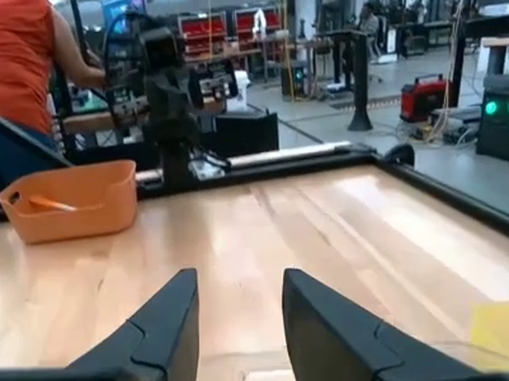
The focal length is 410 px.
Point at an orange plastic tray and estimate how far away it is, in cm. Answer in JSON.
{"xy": [55, 194], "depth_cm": 73.6}
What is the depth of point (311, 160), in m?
0.803
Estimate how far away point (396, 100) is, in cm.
504.3
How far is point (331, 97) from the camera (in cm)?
580.2
